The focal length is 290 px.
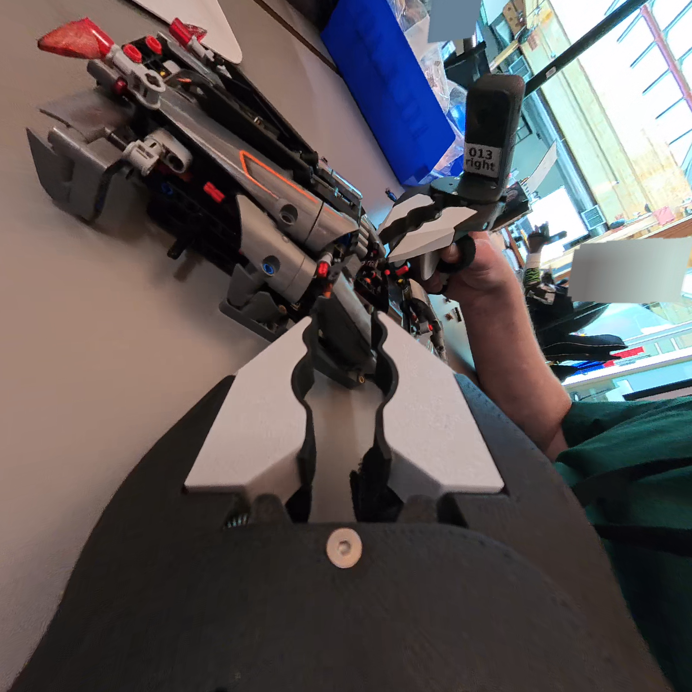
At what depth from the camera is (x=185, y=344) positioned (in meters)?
0.132

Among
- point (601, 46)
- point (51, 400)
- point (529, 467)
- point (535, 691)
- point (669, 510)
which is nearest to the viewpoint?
point (535, 691)

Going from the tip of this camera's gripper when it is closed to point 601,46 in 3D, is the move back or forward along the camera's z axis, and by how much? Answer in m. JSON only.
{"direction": "forward", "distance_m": 4.208}

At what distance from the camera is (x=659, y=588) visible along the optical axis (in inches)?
6.47

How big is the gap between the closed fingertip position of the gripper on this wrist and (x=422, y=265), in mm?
153

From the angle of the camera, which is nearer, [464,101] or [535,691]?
[535,691]

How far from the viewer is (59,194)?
10.8 cm

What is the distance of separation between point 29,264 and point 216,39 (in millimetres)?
258

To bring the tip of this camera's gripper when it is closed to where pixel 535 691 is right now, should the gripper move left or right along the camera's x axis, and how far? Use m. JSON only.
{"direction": "right", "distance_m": 0.023}

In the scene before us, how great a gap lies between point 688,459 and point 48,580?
360mm

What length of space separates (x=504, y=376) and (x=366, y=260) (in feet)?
0.944

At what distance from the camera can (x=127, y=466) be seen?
0.102 meters

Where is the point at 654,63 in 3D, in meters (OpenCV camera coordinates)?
(4.374, -4.001, 4.114)

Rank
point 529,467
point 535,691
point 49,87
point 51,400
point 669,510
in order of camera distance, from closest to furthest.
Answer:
point 535,691 → point 529,467 → point 51,400 → point 49,87 → point 669,510

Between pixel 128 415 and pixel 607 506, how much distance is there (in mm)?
321

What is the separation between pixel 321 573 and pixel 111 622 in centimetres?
3.0

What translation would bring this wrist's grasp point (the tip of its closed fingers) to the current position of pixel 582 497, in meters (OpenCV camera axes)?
(0.196, 0.141, 0.089)

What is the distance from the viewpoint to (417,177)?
0.473 metres

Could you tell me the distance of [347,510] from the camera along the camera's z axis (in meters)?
0.165

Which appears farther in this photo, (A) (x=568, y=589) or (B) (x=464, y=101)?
(B) (x=464, y=101)

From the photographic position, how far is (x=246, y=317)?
0.497ft

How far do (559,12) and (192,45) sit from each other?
6999 mm

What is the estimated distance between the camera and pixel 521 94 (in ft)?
0.780

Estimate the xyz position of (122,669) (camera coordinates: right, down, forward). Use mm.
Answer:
(-29, 42, 38)

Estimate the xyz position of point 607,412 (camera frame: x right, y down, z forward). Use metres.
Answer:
(0.310, 0.078, 0.344)

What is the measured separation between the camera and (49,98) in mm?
127
